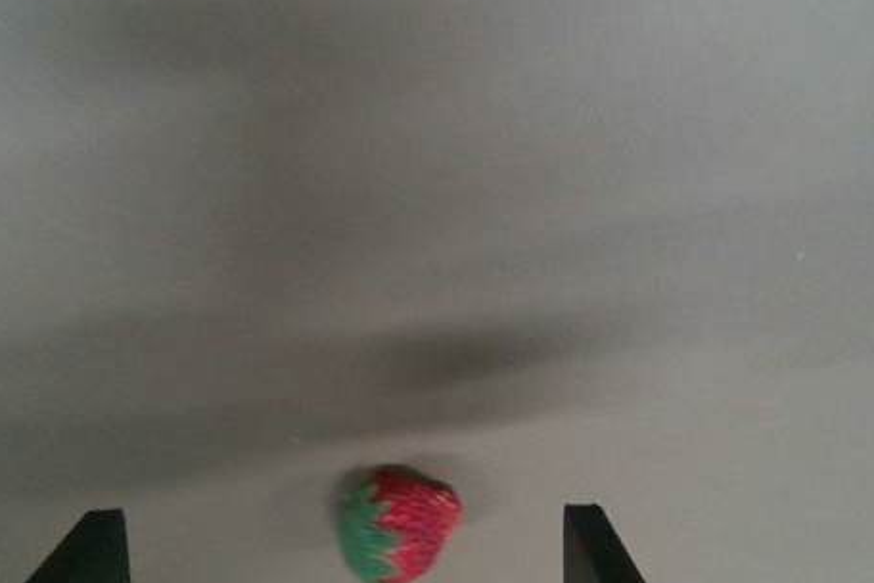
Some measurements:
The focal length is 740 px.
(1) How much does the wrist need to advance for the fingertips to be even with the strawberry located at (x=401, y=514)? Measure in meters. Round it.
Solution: 0.04
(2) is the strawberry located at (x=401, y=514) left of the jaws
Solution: no
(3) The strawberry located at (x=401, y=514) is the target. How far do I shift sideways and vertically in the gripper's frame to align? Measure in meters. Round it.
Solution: right: 0.01; down: 0.02
